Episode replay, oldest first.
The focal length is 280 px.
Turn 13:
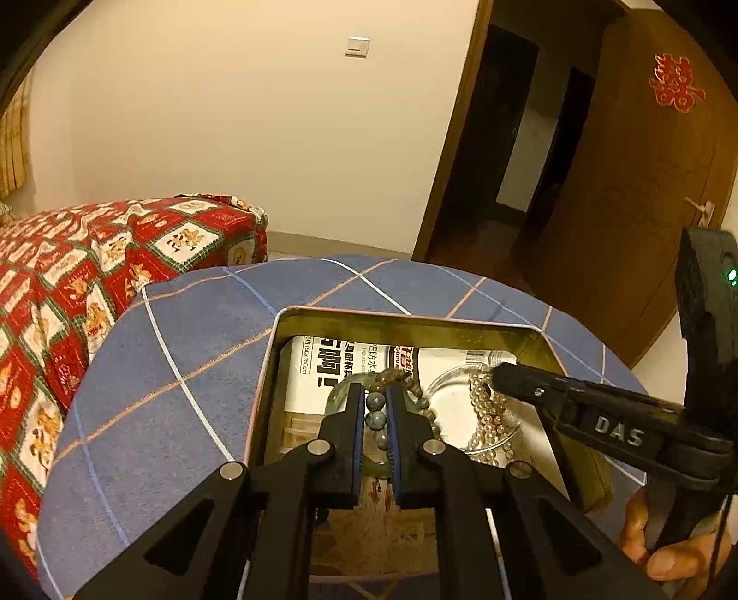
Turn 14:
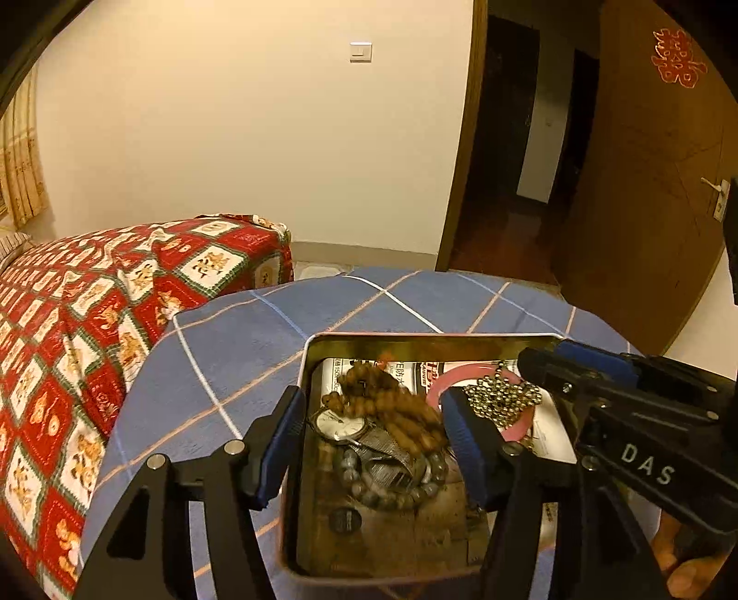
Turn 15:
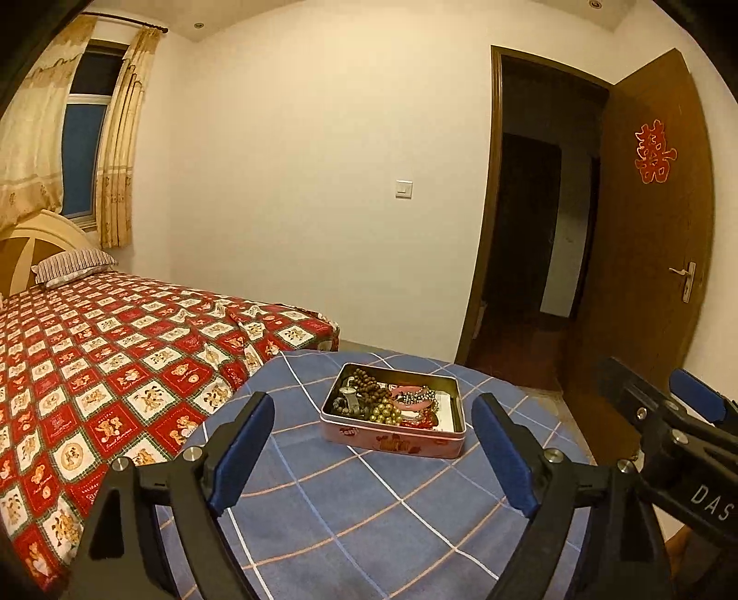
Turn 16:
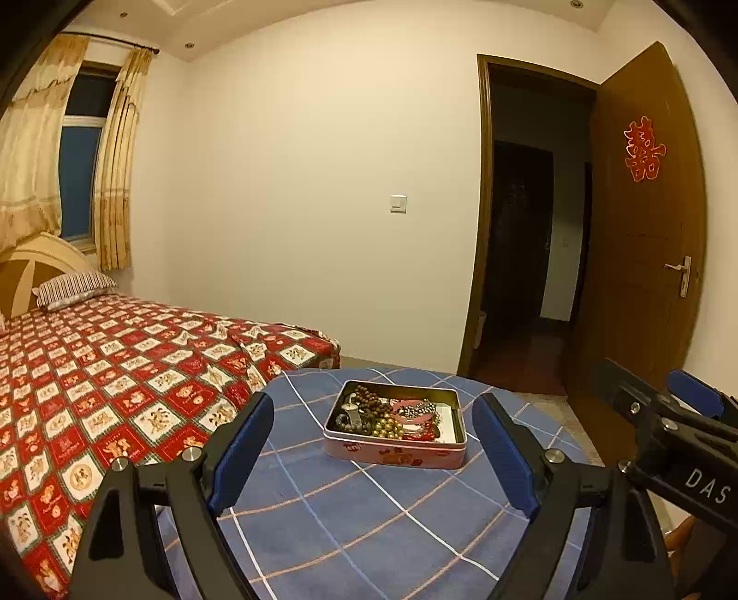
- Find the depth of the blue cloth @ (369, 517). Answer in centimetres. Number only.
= 27.1
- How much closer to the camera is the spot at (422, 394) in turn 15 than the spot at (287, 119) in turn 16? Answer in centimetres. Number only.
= 97.5
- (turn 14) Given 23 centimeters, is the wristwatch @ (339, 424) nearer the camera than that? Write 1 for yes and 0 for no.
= 1
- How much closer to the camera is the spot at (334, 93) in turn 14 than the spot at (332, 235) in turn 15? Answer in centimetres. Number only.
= 69.7
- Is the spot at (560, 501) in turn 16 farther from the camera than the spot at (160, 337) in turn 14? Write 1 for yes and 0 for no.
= 0
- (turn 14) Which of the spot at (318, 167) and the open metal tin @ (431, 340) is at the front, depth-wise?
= open metal tin @ (431, 340)
